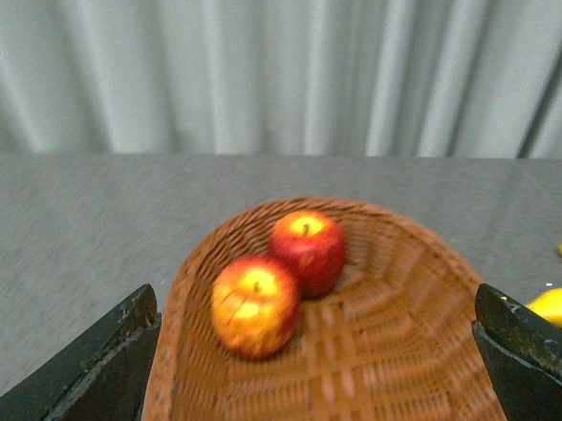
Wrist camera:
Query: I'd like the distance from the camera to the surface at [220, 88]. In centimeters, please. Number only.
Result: 54.1
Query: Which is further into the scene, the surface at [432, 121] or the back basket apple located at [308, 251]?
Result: surface at [432, 121]
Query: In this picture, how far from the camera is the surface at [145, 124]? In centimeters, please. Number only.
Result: 59.1
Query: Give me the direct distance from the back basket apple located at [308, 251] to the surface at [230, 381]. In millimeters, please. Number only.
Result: 115
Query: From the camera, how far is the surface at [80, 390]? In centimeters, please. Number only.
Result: 6.4
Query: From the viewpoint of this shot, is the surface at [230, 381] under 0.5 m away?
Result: Yes
